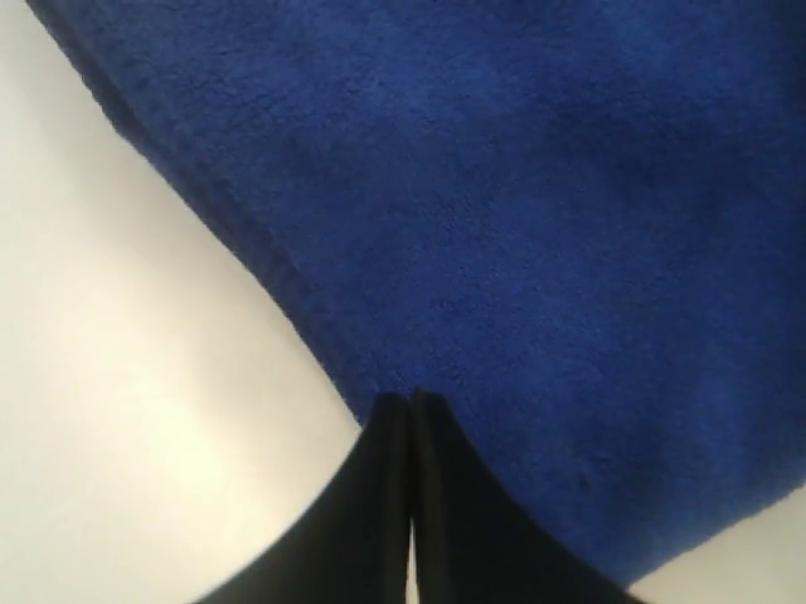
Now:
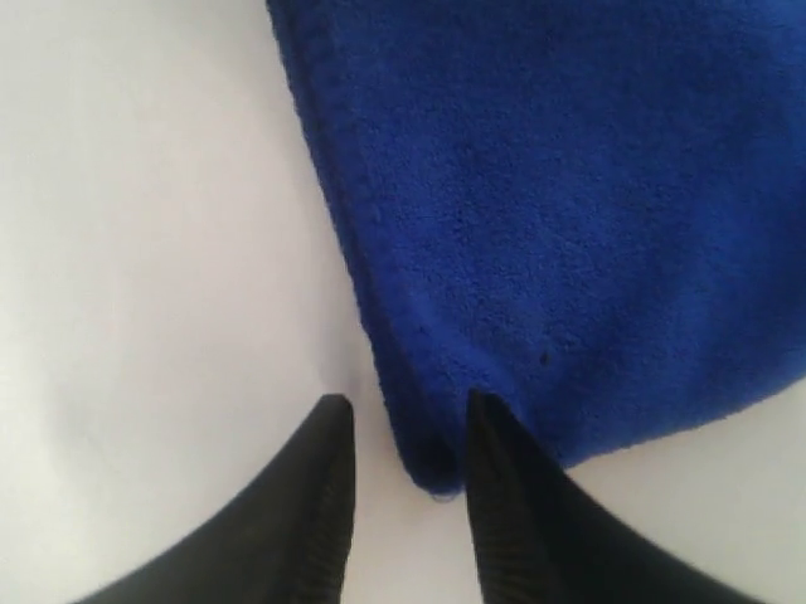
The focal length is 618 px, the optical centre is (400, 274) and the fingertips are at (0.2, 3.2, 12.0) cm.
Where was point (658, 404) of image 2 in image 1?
[714, 503]
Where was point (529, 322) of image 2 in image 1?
[553, 448]
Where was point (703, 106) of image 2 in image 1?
[661, 197]
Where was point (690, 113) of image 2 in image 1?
[651, 207]
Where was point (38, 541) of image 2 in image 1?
out of view
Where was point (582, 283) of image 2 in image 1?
[596, 394]
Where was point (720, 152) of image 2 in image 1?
[697, 232]
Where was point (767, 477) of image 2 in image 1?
out of view
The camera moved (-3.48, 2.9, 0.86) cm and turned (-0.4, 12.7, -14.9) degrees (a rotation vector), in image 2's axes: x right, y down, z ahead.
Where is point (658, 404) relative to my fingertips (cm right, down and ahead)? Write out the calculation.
Match in image 1: (714, 503)
Lens distortion: small
Corrected for the turn = (714, 503) rotated by (0.4, -12.7, 14.9) degrees = (496, 533)
Disparity in x = 496 − 658 = -162 px
Pixels from centre = 496 − 400 = 96 px
Depth = (focal length × move right − pixels from centre × move ahead) / disparity = (618 × (-3.48) − 96 × 0.86) / (-162) = (-2150.64 − 82.56) / (-162) = -2233.2 / (-162) = 13.8 cm
Right of the camera = (x − centre x) × depth / focal length = (658 − 400) × 13.8 / 618 = 5.8 cm
Down from the camera = (y − centre y) × depth / focal length = (404 − 274) × 13.8 / 618 = 2.9 cm
From the fingertips = (right, down, depth) − fingertips = (5.8, 2.9, 13.8) − (0.2, 3.2, 12.0) = (5.6, -0.3, 1.8) cm
Would closing now pinch that exact spot? no
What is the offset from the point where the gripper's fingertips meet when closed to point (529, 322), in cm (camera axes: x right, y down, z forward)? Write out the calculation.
Match in image 1: (553, 448)
Lens distortion: small
Corrected for the turn = (553, 448) rotated by (0.4, -12.7, 14.9) degrees = (367, 455)
Disparity in x = 367 − 529 = -162 px
Pixels from centre = 367 − 400 = -33 px
Depth = (focal length × move right − pixels from centre × move ahead) / disparity = (618 × (-3.48) − (-33) × 0.86) / (-162) = (-2150.64 − (-28.38)) / (-162) = -2122.26 / (-162) = 13.1 cm
Right of the camera = (x − centre x) × depth / focal length = (529 − 400) × 13.1 / 618 = 2.7 cm
Down from the camera = (y − centre y) × depth / focal length = (322 − 274) × 13.1 / 618 = 1.0 cm
From the fingertips = (right, down, depth) − fingertips = (2.7, 1.0, 13.1) − (0.2, 3.2, 12.0) = (2.5, -2.2, 1.1) cm
Would closing now pinch that exact spot? no
